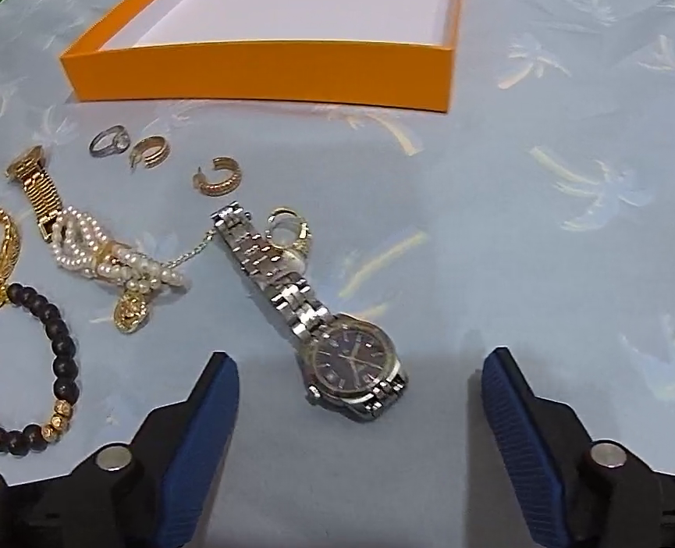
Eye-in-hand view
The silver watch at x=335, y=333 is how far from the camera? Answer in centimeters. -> about 13.1 centimeters
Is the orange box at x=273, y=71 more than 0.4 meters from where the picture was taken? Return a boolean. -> false
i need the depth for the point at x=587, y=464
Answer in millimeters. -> about 71 millimeters
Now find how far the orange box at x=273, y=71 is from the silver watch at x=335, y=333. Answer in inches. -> about 4.9 inches
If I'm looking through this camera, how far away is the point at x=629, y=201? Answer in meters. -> about 0.154 meters
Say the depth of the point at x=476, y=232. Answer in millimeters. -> about 154 millimeters
